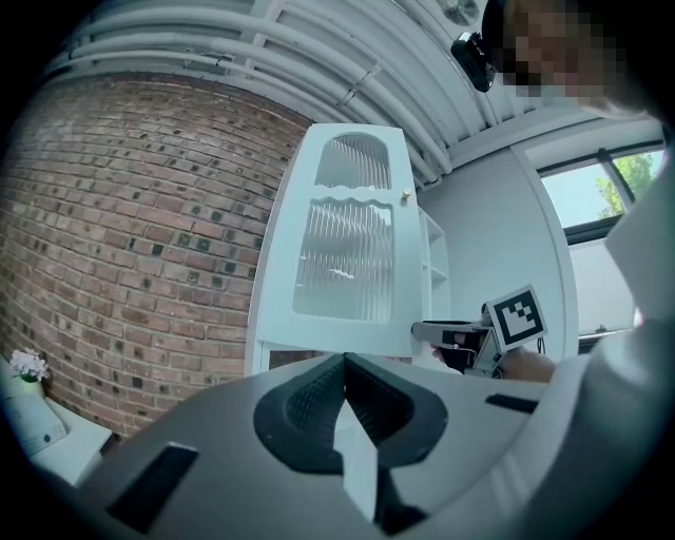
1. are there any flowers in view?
yes, there are some pale pink flowers off to the left.
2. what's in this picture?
a fisheye view from a gripper shows a white cabinet with ribbed glass panels by a brick wall, with a second gripper near its door and a person with a blurred face at the upper right.
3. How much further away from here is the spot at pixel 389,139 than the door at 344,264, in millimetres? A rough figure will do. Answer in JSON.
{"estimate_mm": 53}
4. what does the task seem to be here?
opening or closing a cabinet door
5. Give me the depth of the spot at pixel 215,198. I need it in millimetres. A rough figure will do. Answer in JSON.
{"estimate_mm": 492}
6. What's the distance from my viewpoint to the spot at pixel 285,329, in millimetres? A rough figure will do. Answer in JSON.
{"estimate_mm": 284}
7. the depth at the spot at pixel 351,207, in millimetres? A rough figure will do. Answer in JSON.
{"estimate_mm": 335}
